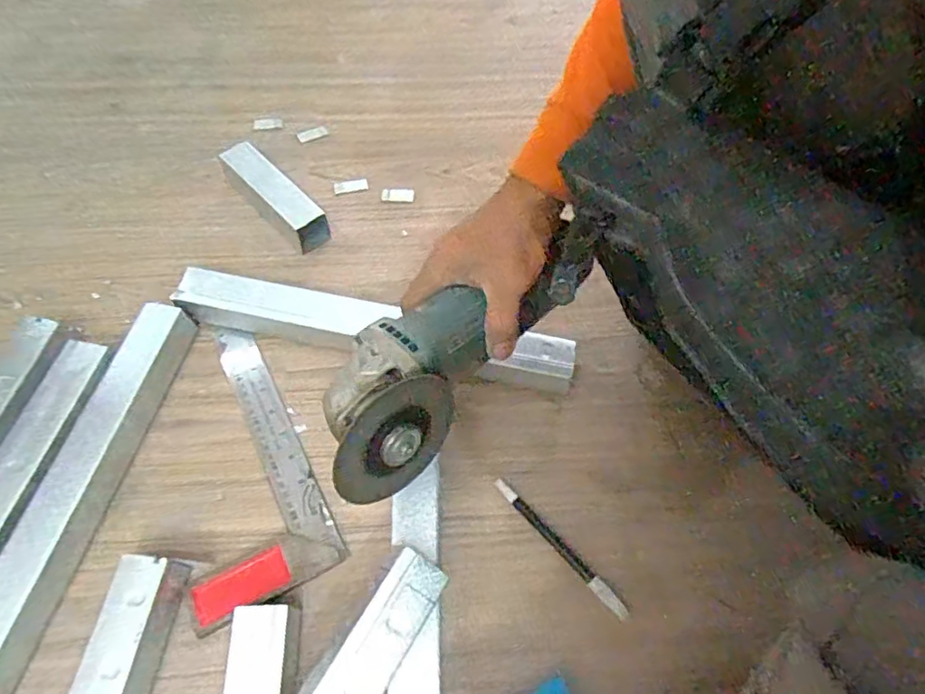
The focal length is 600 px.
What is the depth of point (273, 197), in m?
0.625
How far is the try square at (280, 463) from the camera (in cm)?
51.8
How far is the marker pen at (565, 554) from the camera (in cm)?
48.7
